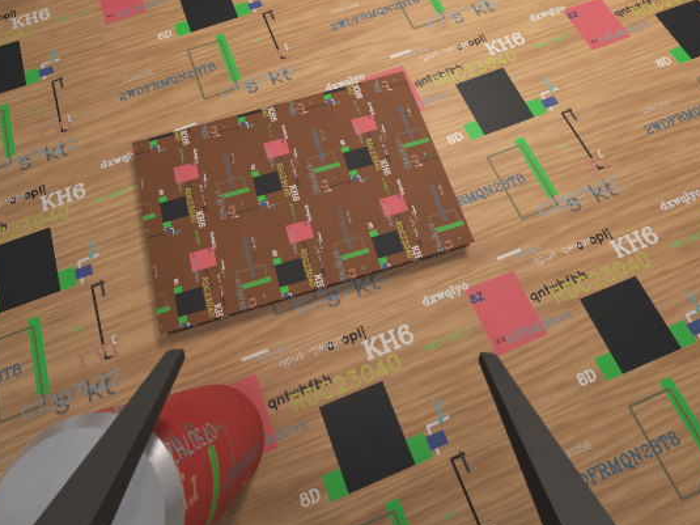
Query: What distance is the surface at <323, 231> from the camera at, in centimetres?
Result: Approx. 25.3 centimetres
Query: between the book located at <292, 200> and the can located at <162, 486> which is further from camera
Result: The book
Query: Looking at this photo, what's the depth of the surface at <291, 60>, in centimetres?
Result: Approx. 30.1 centimetres
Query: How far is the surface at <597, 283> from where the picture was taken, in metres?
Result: Approx. 0.256 metres
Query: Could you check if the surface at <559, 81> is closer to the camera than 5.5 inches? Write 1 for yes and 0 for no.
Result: 0
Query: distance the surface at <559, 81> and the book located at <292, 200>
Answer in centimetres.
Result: Approx. 24.0 centimetres
